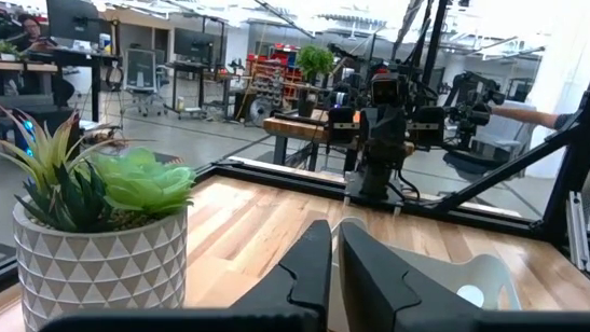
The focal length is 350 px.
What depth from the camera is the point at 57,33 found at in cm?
344.3

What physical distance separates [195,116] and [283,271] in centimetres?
504.8

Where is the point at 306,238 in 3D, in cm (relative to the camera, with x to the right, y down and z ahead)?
(0.3, 1.9, 9.0)

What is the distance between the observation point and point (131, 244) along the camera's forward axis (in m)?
0.261

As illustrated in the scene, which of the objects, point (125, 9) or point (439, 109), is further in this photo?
point (125, 9)

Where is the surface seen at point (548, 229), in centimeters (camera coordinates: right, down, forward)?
(50.6, 12.6, 67.1)

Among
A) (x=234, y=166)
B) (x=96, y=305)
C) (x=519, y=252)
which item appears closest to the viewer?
(x=96, y=305)

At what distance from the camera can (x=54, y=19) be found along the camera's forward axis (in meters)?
3.401

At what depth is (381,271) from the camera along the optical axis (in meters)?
0.071

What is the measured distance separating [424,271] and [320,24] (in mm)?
4547

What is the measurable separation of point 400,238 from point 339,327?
29.6 cm

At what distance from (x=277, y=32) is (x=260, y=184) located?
425.6cm

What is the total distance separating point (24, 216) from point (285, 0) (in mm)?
4757

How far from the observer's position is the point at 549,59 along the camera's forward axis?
3.801m

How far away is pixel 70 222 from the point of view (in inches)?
9.89

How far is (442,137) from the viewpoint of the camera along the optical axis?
55.8cm

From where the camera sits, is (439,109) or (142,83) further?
(142,83)

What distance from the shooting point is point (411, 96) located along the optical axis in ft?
2.078

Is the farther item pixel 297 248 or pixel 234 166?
pixel 234 166

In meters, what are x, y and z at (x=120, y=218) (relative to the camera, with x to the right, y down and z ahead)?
(-0.135, 0.041, 0.272)

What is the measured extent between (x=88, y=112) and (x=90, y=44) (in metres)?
0.710

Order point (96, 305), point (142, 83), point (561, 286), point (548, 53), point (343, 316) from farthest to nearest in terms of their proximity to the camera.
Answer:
point (142, 83) > point (548, 53) > point (561, 286) > point (343, 316) > point (96, 305)

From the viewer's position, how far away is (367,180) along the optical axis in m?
0.747
